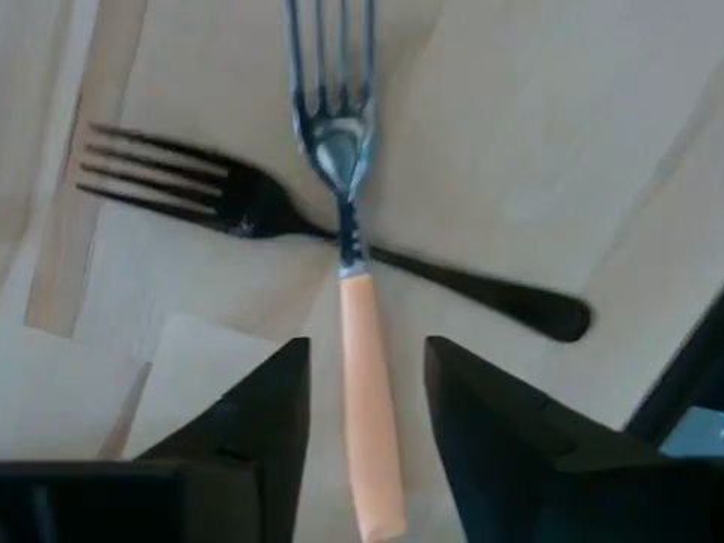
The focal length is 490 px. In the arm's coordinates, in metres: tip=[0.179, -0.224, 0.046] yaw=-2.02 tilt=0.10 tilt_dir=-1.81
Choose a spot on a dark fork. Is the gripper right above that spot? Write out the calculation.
Dark fork: pixel (239, 202)
Where the gripper would land: (342, 281)
Offset right in the picture ≈ -0.033 m
Offset up in the picture ≈ 0.026 m
Picture right, in the arm's axes = (cos(yaw), sin(yaw)) = (cos(-2.02), sin(-2.02)) = (-0.434, -0.901)
Picture up, in the arm's axes = (-sin(yaw), cos(yaw)) = (0.901, -0.434)
Move = offset right · picture right + offset up · picture up = -0.033 · (-0.434, -0.901) + 0.026 · (0.901, -0.434) = (0.038, 0.018) m
New position = tip + move = (0.179, -0.224) + (0.038, 0.018) = (0.217, -0.206) m
Length of the move = √(0.038² + 0.018²) = 0.042 m
Lined up (within 0.02 m)? 0.042 ≥ 0.02, so no
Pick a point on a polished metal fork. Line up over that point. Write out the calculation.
Polished metal fork: pixel (335, 122)
Where the gripper would land: (342, 281)
Offset right in the picture ≈ -0.002 m
Offset up in the picture ≈ 0.050 m
Picture right, in the arm's axes = (cos(yaw), sin(yaw)) = (cos(-2.02), sin(-2.02)) = (-0.434, -0.901)
Picture up, in the arm's axes = (-sin(yaw), cos(yaw)) = (0.901, -0.434)
Move = offset right · picture right + offset up · picture up = -0.002 · (-0.434, -0.901) + 0.050 · (0.901, -0.434) = (0.046, -0.020) m
New position = tip + move = (0.179, -0.224) + (0.046, -0.020) = (0.225, -0.244) m
Length of the move = √(0.046² + (-0.020)²) = 0.050 m
Lined up already (within 0.02 m)? 0.050 ≥ 0.02, so no
